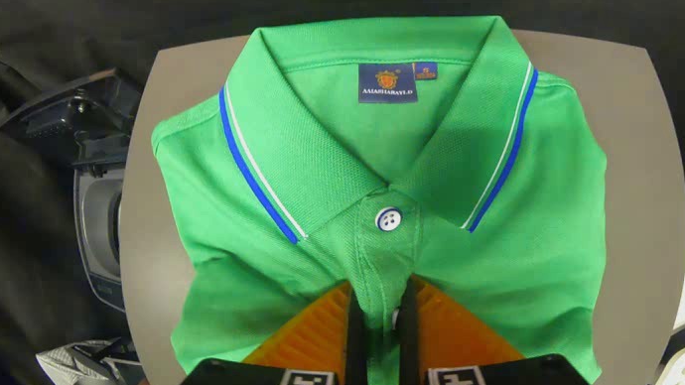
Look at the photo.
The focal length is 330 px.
Distance, the spot at pixel <594, 45> to the grey tabletop located at <633, 186>? -> 15 cm
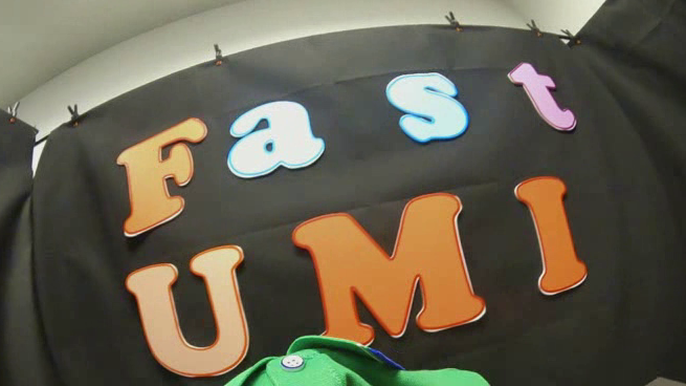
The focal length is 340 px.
Distance, the spot at pixel <150, 323> to the spot at pixel <180, 28>? -> 172 cm
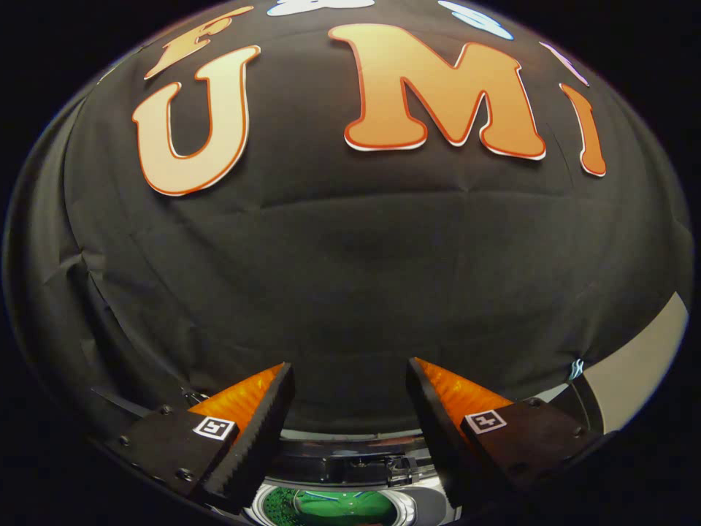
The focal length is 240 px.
Distance, the spot at pixel <415, 158> to the spot at pixel <227, 298>? -> 47 cm
